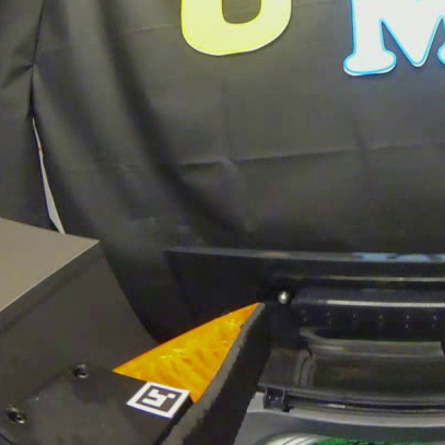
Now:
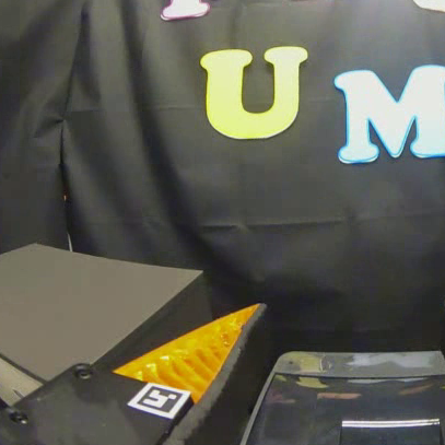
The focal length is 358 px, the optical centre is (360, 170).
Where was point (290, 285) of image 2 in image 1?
[288, 236]
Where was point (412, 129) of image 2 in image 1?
[439, 31]
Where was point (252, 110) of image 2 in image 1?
[234, 21]
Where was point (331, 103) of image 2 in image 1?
[333, 4]
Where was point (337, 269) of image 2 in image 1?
[346, 214]
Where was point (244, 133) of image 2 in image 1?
[226, 48]
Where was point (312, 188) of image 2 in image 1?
[311, 110]
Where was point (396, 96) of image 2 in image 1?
out of view
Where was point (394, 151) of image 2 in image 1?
[416, 58]
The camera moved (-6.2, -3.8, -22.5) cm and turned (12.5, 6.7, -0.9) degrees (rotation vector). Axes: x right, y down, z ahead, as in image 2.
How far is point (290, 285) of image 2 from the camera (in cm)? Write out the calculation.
In image 1: (288, 236)
Lens distortion: too large to triangulate
Estimated depth: about 95.5 cm
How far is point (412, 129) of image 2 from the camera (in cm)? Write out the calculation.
In image 1: (439, 31)
Lens distortion: too large to triangulate
Estimated depth: about 101.9 cm
